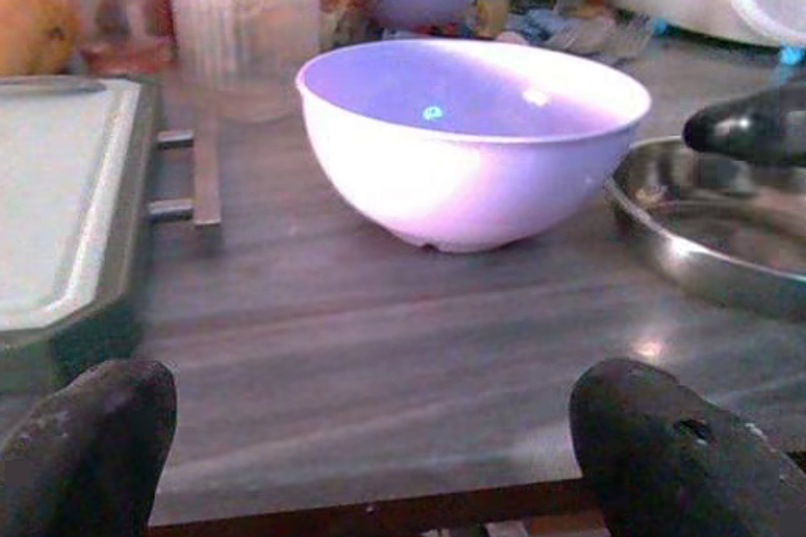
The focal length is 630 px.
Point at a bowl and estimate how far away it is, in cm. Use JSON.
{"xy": [466, 145], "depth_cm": 20.8}
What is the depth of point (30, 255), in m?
0.22
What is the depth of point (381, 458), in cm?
18.2
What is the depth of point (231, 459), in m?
0.18
